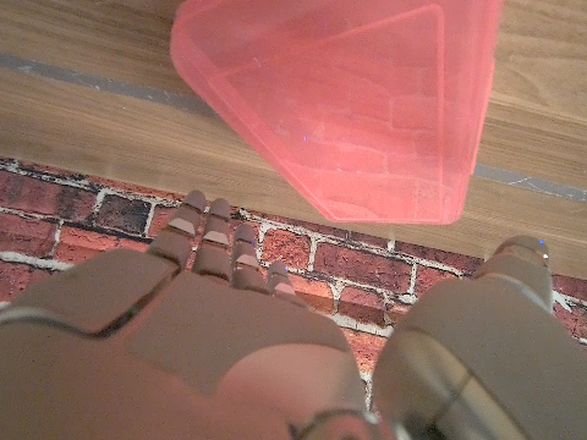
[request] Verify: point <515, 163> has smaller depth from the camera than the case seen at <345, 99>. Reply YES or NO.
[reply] NO
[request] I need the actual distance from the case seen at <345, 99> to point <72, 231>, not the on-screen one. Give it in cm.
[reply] Just about 51.7 centimetres.
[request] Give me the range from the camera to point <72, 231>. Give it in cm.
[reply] It's 45.0 centimetres away.
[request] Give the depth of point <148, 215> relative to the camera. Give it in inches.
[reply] Point <148, 215> sits about 18.3 inches away.
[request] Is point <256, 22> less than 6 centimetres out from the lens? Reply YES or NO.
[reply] NO
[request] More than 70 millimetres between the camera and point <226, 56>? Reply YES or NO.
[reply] YES
